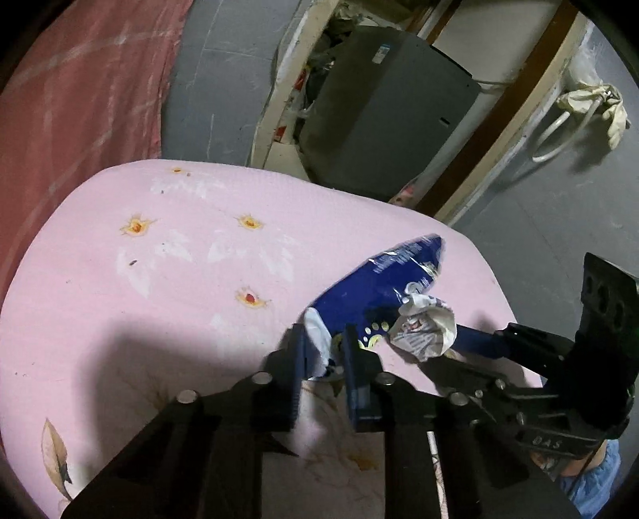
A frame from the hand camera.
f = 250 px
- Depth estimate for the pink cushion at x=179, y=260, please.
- 106 mm
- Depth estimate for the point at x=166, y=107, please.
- 339 mm
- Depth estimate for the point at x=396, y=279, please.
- 157 mm
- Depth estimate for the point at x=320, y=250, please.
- 158 mm
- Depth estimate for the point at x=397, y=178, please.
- 1106 mm
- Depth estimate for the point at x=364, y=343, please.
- 127 mm
